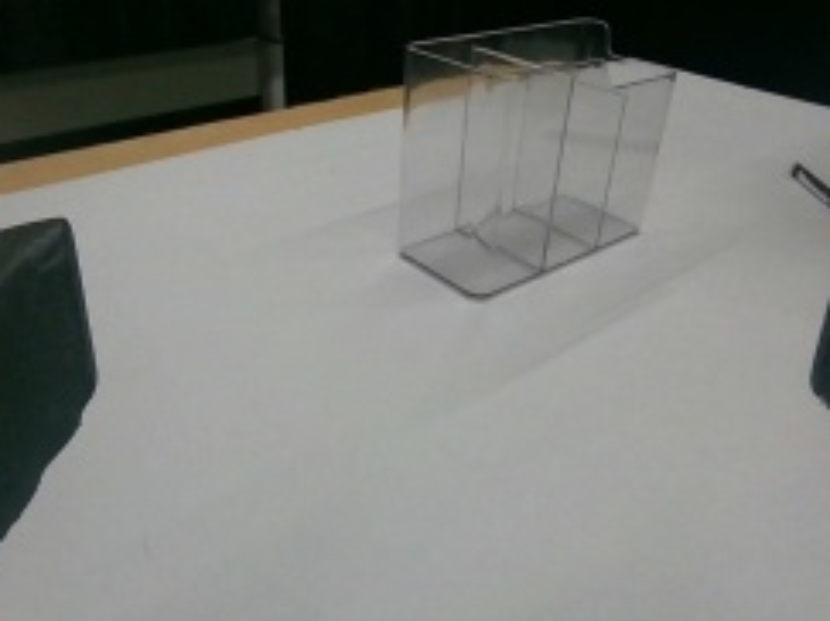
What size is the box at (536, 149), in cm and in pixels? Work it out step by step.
Real size ~ 12.7 cm
Endpoints: (531, 276), (541, 24)
Size in pixels = sqrt((541 - 531)**2 + (276 - 24)**2) = 252 px
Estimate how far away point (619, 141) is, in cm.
34.9
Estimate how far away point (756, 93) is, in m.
0.654
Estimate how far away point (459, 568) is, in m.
0.209
